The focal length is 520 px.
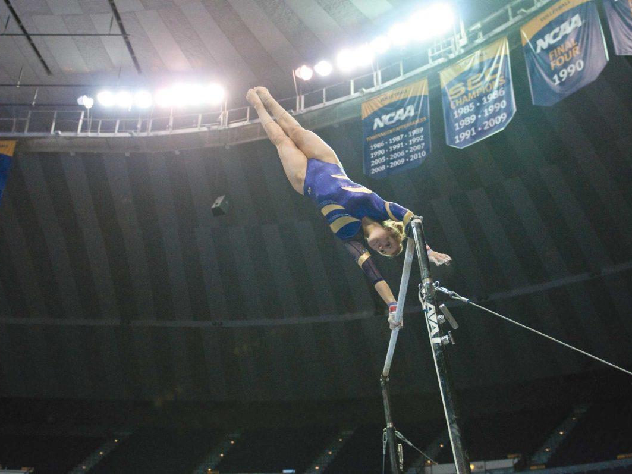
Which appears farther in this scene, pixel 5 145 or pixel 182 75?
pixel 182 75

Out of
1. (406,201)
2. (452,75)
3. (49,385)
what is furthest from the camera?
(49,385)

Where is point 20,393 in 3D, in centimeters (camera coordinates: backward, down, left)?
(-1897, 579, 1094)

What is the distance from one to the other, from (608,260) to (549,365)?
392 centimetres

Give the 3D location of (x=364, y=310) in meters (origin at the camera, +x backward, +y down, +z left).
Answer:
(-17.12, 2.42, -1.59)

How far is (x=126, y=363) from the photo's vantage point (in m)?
18.7

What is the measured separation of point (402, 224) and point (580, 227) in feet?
36.2

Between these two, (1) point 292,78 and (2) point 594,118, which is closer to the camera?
(2) point 594,118

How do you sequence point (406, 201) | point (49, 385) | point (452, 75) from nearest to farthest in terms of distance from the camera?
point (452, 75)
point (406, 201)
point (49, 385)

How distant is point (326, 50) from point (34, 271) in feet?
42.1

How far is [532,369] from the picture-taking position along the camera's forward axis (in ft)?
54.0

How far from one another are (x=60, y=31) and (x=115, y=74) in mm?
2346

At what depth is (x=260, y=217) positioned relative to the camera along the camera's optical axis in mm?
16407

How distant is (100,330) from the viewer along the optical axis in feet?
59.7

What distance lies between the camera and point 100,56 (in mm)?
18986

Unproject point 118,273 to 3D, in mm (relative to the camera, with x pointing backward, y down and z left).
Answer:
(-17552, 1257, 6747)

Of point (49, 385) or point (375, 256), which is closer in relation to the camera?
point (375, 256)

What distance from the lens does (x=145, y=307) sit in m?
18.0

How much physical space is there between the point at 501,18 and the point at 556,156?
5.66m

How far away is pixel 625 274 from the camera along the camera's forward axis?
1434cm

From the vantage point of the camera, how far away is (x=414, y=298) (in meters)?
16.7

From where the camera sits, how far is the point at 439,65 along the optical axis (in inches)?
520

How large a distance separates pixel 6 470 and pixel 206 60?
15105mm
